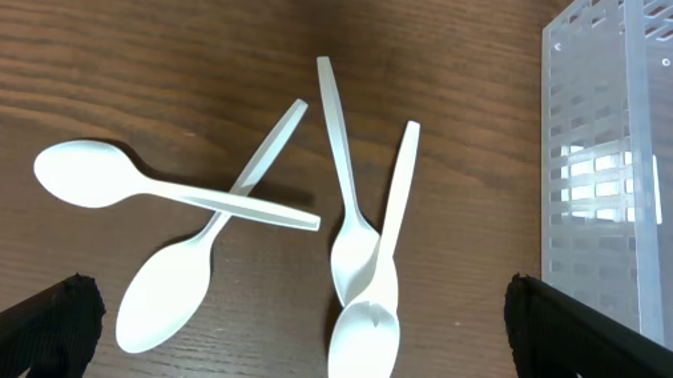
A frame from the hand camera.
[request] how much further forward from the gripper tips to the white spoon at [169, 285]
Reply in plain English.
[reply] Along the gripper's pointing direction, the white spoon at [169, 285] lies ahead of the fingertips by 10.6 cm.
[request] In this picture, the white spoon at [169, 285] is left of the gripper or right? Reply in plain English.
[reply] With the gripper as reference, the white spoon at [169, 285] sits to the left.
